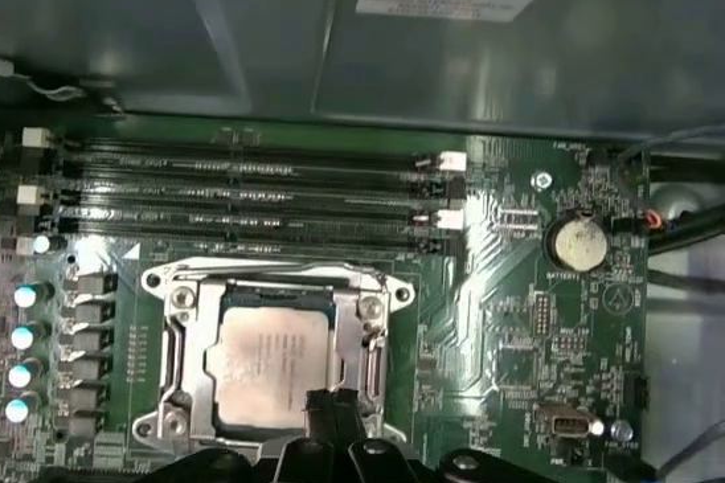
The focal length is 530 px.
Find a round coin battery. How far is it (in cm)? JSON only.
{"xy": [576, 241], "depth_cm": 20.1}
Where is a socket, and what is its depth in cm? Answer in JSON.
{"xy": [275, 360], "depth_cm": 19.4}
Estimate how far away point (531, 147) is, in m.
0.208
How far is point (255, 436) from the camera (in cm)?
19.6
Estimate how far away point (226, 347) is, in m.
0.195
